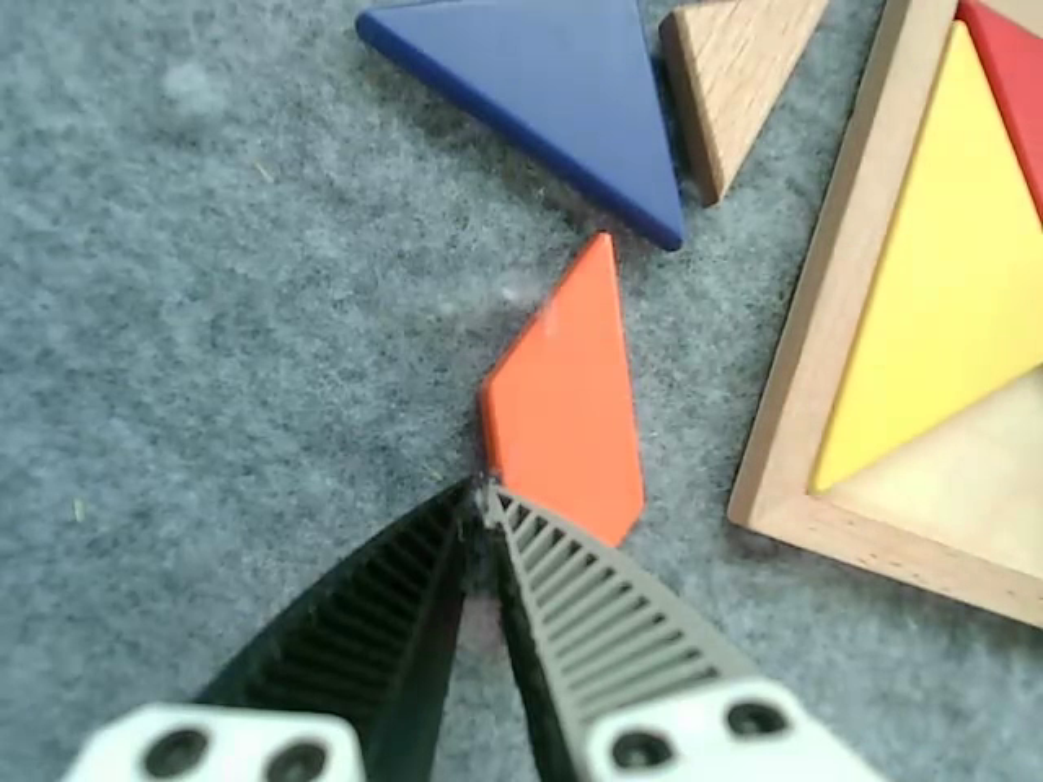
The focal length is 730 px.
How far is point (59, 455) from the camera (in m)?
0.112
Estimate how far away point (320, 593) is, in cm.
9.6
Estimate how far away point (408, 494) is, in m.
0.125
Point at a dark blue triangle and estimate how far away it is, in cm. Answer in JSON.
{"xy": [546, 82], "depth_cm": 11.9}
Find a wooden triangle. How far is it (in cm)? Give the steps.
Pixel: (734, 74)
Endpoints: (661, 45), (773, 105)
Size in the image = sqrt((773 - 661)^2 + (105 - 45)^2) = 127 px
Physical size: about 2.2 cm
Distance = focal length * physical size / size in the image = 730 * 2.2 / 127 = 12.6 cm
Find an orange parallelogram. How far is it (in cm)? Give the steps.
Pixel: (566, 399)
Endpoints: (479, 405), (631, 386)
Size in the image = sqrt((631 - 479)^2 + (405 - 386)^2) = 153 px
Physical size: about 2.6 cm
Distance = focal length * physical size / size in the image = 730 * 2.6 / 153 = 12.4 cm
